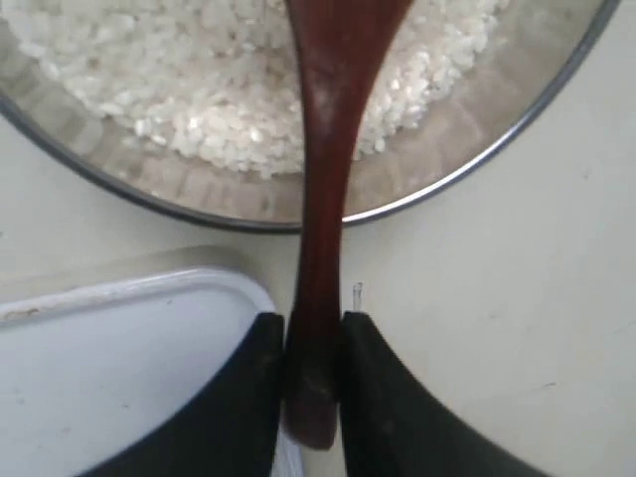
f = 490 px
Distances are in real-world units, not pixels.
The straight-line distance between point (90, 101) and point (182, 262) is 9.2 centimeters.
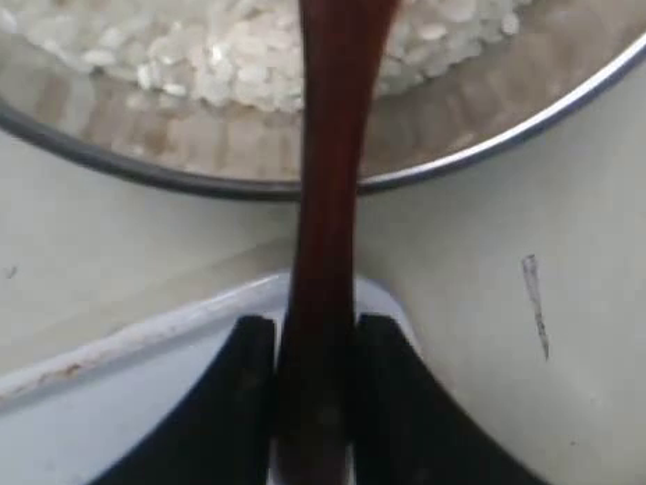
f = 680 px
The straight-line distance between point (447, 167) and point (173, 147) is 4.2 centimeters.
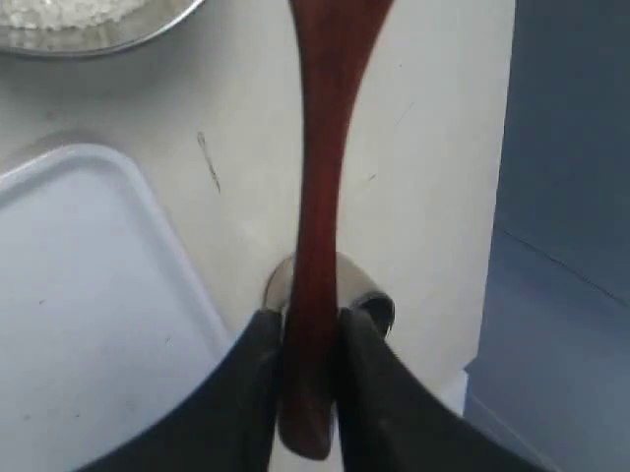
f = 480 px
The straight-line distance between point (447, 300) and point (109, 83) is 44.3 centimeters.
